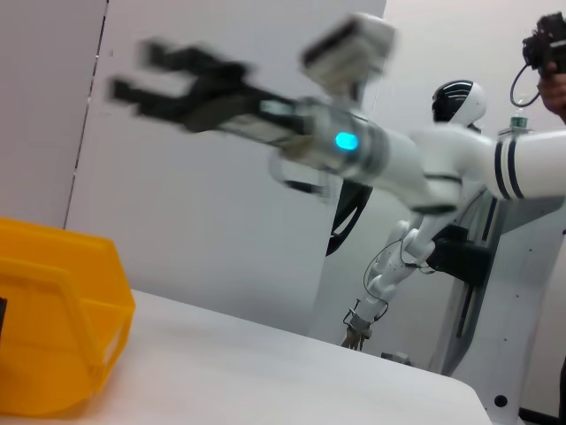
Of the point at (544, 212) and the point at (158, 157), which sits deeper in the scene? The point at (544, 212)
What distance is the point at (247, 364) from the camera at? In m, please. 0.610 m
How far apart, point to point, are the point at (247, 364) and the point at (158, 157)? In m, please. 0.367 m
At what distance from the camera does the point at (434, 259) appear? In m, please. 1.919 m
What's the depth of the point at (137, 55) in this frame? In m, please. 0.807 m
